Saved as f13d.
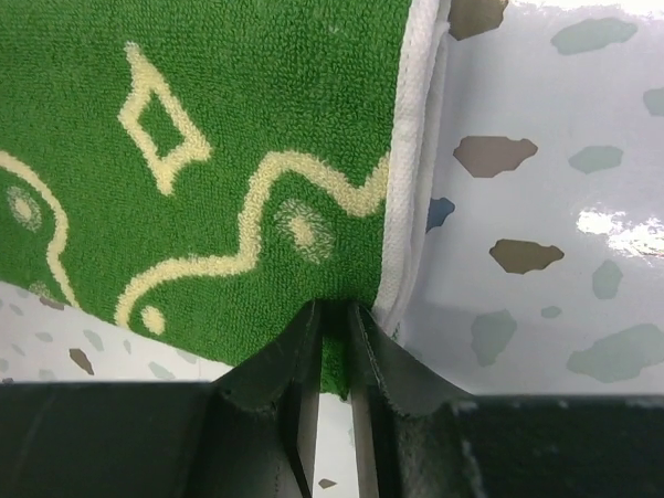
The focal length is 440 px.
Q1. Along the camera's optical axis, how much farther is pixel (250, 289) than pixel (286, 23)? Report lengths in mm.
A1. About 37 mm

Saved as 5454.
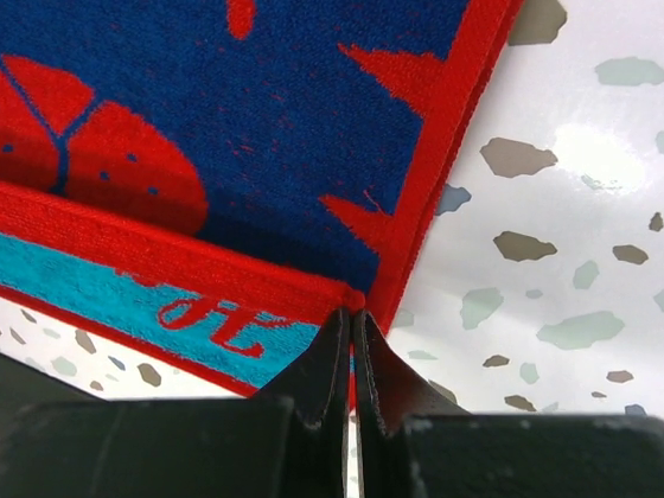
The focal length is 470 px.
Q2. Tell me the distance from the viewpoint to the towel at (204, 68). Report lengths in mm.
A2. About 144 mm

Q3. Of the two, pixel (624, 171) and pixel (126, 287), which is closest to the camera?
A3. Pixel (624, 171)

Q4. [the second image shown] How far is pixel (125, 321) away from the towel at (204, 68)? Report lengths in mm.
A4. About 130 mm

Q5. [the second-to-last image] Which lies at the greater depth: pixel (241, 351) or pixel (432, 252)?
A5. Pixel (241, 351)

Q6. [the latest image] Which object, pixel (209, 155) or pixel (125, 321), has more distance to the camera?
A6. Pixel (125, 321)

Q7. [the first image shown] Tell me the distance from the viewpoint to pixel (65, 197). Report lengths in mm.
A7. About 178 mm

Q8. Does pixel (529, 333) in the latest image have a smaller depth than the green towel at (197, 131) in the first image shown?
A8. No

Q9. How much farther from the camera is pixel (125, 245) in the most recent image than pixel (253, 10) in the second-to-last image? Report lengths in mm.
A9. 53 mm

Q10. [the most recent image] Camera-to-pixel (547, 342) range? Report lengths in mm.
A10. About 166 mm

